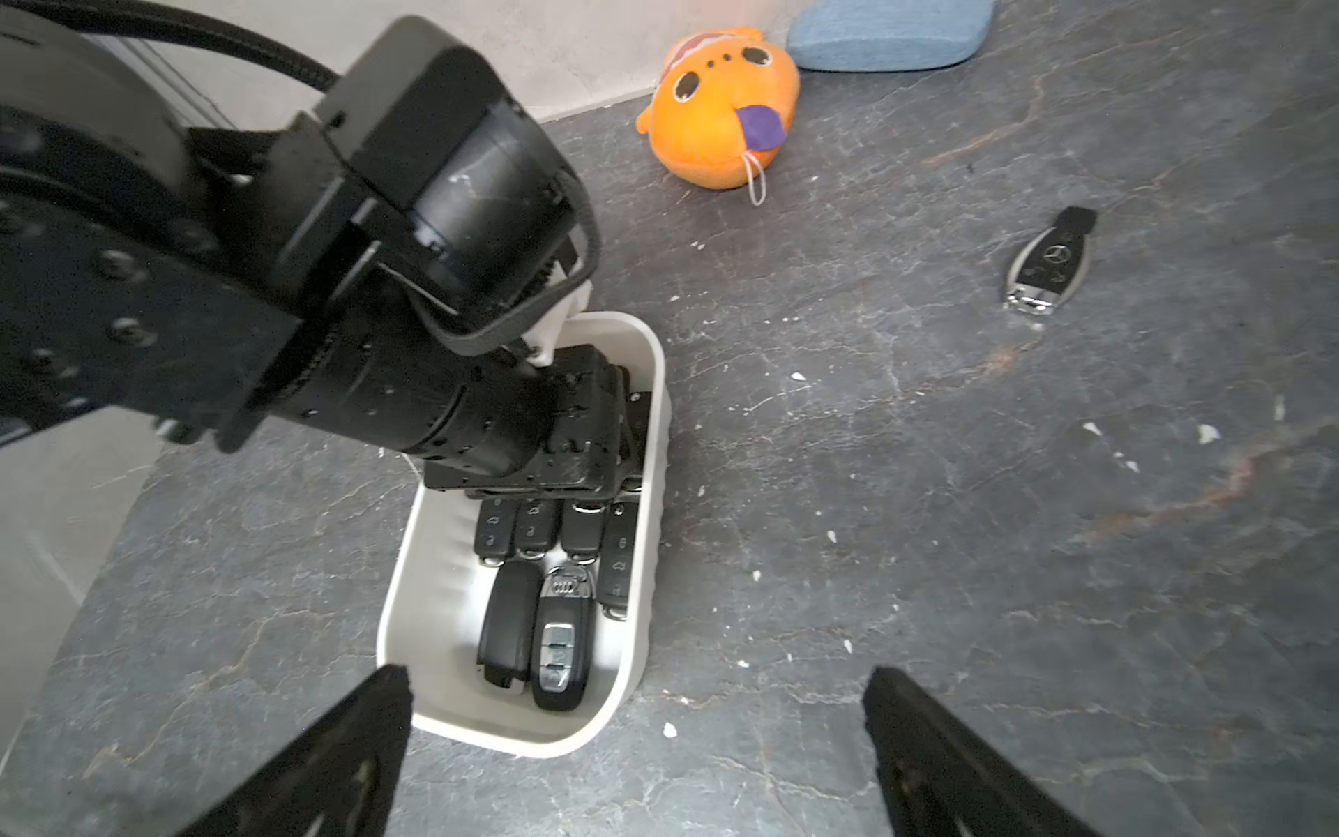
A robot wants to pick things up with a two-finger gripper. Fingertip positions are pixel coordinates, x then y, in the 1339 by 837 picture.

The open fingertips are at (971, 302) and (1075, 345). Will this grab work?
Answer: No

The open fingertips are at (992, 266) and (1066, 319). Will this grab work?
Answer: Yes

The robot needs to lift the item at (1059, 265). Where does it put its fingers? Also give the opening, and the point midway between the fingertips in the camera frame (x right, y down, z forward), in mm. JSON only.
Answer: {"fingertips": [[998, 252], [1105, 276]], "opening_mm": 57, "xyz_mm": [261, -92, 301]}

